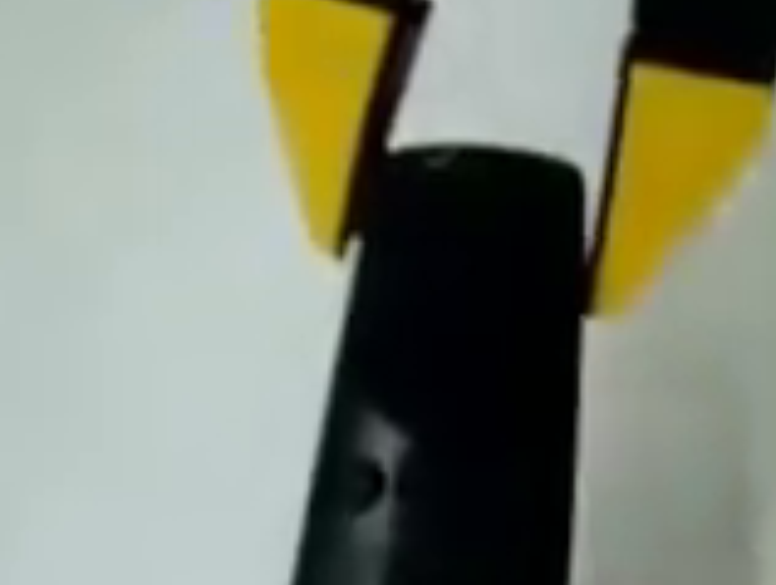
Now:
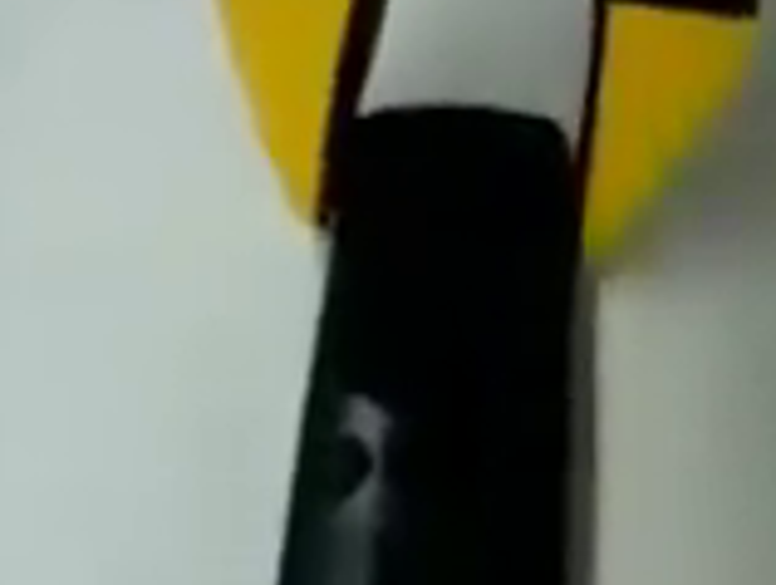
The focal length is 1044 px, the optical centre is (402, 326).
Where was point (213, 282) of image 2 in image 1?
out of view
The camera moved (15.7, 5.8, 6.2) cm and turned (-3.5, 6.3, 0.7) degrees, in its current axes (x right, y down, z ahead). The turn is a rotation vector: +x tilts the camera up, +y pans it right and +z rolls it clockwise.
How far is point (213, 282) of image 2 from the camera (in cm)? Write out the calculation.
In image 1: out of view, so can't triangulate
Depth by eye ≈ 17.4 cm
